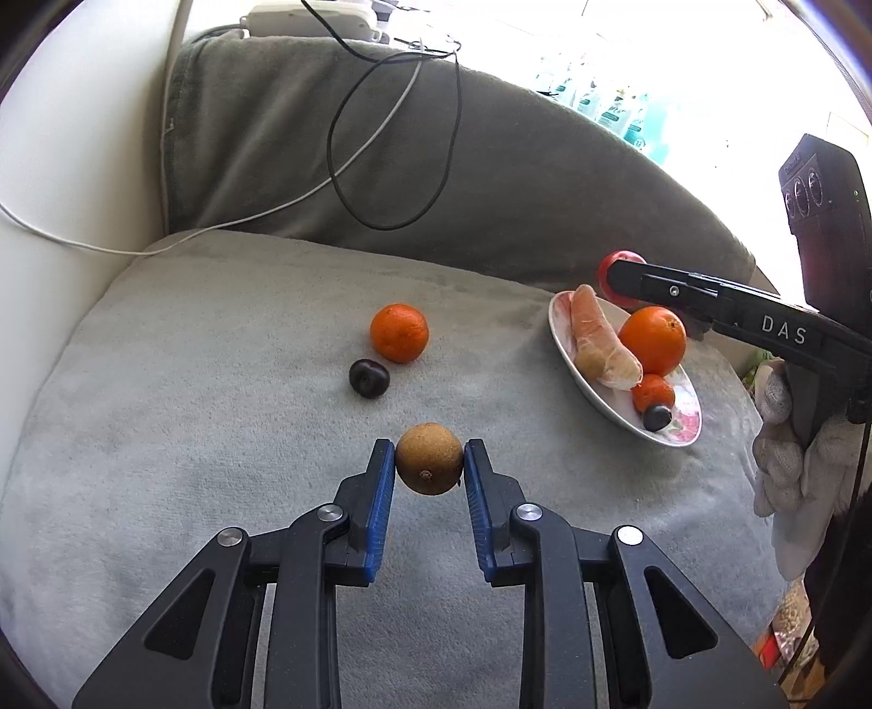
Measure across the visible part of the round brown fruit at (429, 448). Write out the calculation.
Real size: about 2.7 cm
Endpoints: (429, 422), (429, 496)
Apparent size = 496 - 422 = 74 px
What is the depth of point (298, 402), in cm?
17.2
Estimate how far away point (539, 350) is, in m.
0.265
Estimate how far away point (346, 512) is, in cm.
7.6
